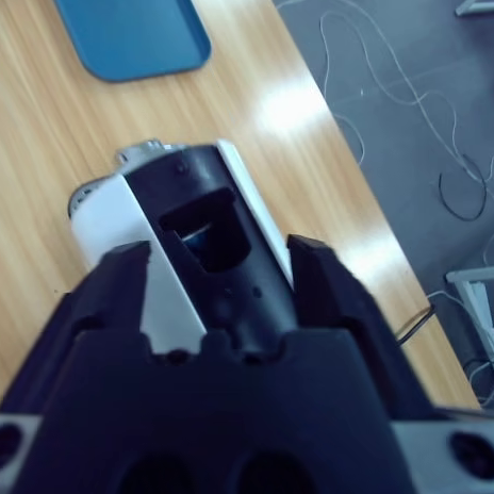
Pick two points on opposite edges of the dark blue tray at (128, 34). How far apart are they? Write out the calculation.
Actual span ≈ 16.9 cm
Edges: (70, 36), (207, 36)
Span in pixels = 207 − 70 = 137 px
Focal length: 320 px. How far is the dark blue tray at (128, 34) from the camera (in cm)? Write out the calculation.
Distance = focal length × actual span ÷ span in pixels = 320 × 16.9 ÷ 137 = 39.5 cm
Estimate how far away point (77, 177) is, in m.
0.340
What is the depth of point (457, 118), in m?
1.866
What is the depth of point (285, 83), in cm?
46.0
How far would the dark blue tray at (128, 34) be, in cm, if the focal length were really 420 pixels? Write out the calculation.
Distance = focal length × actual span ÷ span in pixels = 420 × 16.9 ÷ 137 = 51.8 cm
